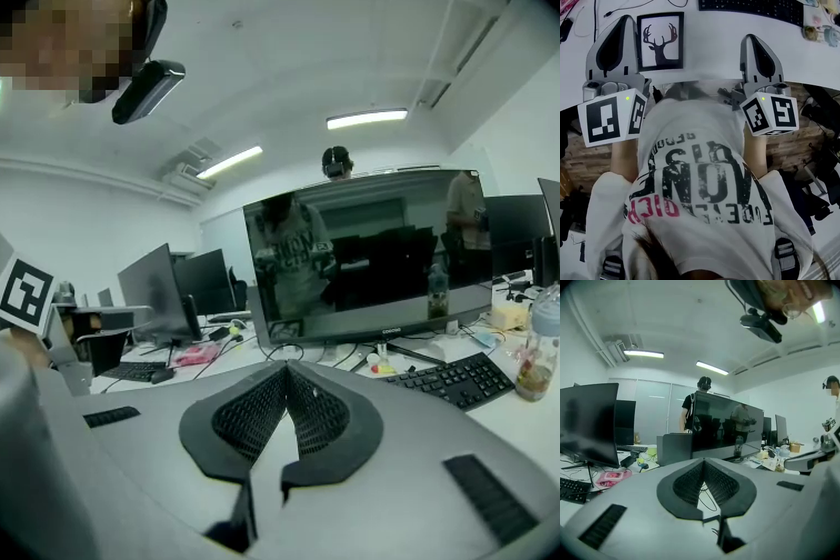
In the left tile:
**Please report the distance between the lens and point (184, 226). Round it.**
3.4 metres.

**Could you estimate how far the monitor at pixel (369, 256) is from the camera? Round it.**
0.3 metres.

**depth check: point (353, 380) beyond point (229, 346)?**
No.

**Please tell me the depth of point (254, 180) as seen from the camera. Round it.**
3.1 metres.

**Out of point (252, 132) and point (190, 227), which one is the farther away?**
Point (190, 227).

**Where along the depth axis is point (152, 280), counting from the camera? Round it.**
0.6 metres.

**I'm wondering how far the monitor at pixel (369, 256) is from point (252, 132). Round it.**
3.5 metres.

